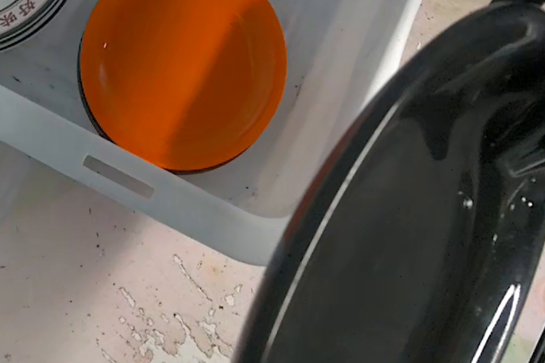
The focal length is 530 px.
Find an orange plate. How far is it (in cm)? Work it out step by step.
Position in the image: (181, 54)
Edges: (91, 14), (277, 107)
Size in the image = sqrt((277 - 91)^2 + (107 - 14)^2) = 208 px
Physical size: about 15.0 cm
Depth = focal length * physical size / size in the image = 530 * 15.0 / 208 = 38.2 cm
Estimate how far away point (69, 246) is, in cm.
40.3
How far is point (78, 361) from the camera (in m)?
0.39
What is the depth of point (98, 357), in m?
0.40
